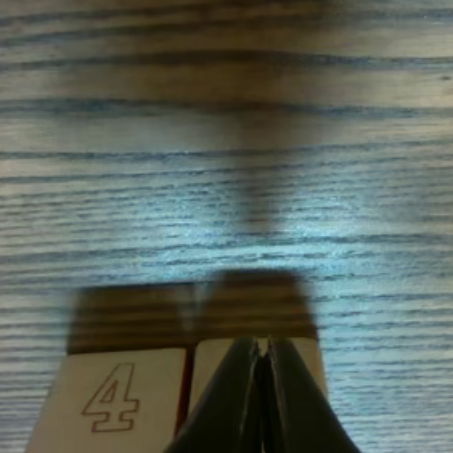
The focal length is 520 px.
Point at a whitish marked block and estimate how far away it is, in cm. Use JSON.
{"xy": [110, 415], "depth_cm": 10.8}
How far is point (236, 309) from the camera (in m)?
0.12
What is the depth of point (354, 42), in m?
0.09
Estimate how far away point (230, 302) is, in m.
0.12
